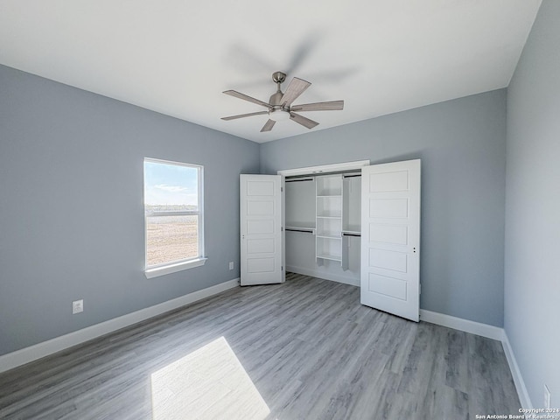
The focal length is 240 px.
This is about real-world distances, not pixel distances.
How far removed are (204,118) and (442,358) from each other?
4101 millimetres

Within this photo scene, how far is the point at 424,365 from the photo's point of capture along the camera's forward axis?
2.22 metres

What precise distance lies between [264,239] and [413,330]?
104 inches

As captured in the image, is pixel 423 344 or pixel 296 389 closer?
pixel 296 389

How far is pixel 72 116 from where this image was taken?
100.0 inches

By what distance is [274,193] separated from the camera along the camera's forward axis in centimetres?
449

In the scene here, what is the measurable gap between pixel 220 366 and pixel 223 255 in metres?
2.14

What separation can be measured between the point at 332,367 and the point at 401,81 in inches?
115

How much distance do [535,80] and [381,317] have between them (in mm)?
2837

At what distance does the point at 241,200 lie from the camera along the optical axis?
440 cm

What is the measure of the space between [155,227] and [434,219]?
147 inches

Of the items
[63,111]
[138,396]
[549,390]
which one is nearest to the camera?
[549,390]

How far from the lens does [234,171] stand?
4.38 meters

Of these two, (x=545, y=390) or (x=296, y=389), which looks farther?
(x=296, y=389)

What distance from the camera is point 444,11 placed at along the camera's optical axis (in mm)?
1584

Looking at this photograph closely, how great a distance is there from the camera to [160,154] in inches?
130

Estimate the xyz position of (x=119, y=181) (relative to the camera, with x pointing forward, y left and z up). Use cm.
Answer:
(290, 197, 35)

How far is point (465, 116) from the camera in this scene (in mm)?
2811

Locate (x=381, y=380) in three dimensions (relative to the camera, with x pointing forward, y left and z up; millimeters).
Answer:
(2039, -870, -1466)

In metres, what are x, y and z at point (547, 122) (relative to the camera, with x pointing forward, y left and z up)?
(1.42, -1.61, 0.52)

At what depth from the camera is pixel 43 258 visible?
7.73 feet

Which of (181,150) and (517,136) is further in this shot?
(181,150)

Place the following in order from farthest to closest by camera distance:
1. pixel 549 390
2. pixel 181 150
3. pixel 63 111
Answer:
pixel 181 150 → pixel 63 111 → pixel 549 390
